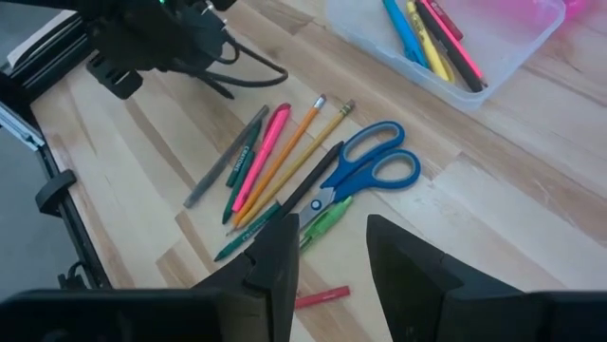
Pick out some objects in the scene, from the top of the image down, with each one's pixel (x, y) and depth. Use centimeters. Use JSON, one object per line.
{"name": "red crayon", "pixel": [443, 16], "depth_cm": 34.9}
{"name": "clear plastic container", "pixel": [500, 36], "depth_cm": 32.7}
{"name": "blue marker", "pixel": [413, 50], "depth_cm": 33.7}
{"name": "yellow highlighter", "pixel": [434, 59], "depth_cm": 32.5}
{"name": "black pen", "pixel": [468, 68], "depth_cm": 31.2}
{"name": "orange pencil", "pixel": [319, 104], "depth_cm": 35.6}
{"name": "yellow pencil", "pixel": [348, 107], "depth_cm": 34.3}
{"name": "pink highlighter", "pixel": [282, 114], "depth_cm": 35.9}
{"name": "dark green marker", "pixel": [249, 144], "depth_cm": 35.8}
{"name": "dark green marker", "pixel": [248, 162], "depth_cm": 35.1}
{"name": "gray pen", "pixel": [216, 170], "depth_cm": 36.1}
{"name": "blue scissors", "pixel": [349, 178], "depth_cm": 30.9}
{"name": "green highlighter", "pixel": [326, 220], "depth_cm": 29.7}
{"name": "dark green marker", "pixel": [260, 222], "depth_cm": 31.7}
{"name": "red crayon", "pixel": [341, 292], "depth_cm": 27.2}

